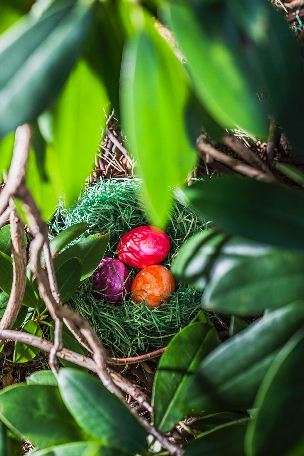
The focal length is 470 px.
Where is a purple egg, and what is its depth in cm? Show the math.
Location: (110, 281)
Edge pixels: (109, 301), (112, 258)
Apparent span = √((112 - 109)² + (301 - 258)²) = 43 px
Physical span ≈ 4.8 cm
Depth = focal length · physical span / apparent span = 470 · 4.8 / 43 = 52.5 cm
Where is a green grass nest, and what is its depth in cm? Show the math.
Location: (130, 315)
Edge pixels: (108, 180), (149, 350)
Apparent span = √((149 - 108)² + (350 - 180)²) = 175 px
Physical span ≈ 19.3 cm
Depth = focal length · physical span / apparent span = 470 · 19.3 / 175 = 51.8 cm
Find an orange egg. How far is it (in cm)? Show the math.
Location: (153, 285)
Edge pixels: (132, 297), (171, 274)
Apparent span = √((171 - 132)² + (297 - 274)²) = 45 px
Physical span ≈ 4.9 cm
Depth = focal length · physical span / apparent span = 470 · 4.9 / 45 = 51.2 cm
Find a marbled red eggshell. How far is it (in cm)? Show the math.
Location: (144, 246)
Edge pixels: (117, 253), (169, 241)
Apparent span = √((169 - 117)² + (253 - 241)²) = 53 px
Physical span ≈ 5.9 cm
Depth = focal length · physical span / apparent span = 470 · 5.9 / 53 = 52.3 cm
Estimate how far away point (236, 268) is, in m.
0.24
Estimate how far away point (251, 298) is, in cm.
24.4
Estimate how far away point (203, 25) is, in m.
0.22
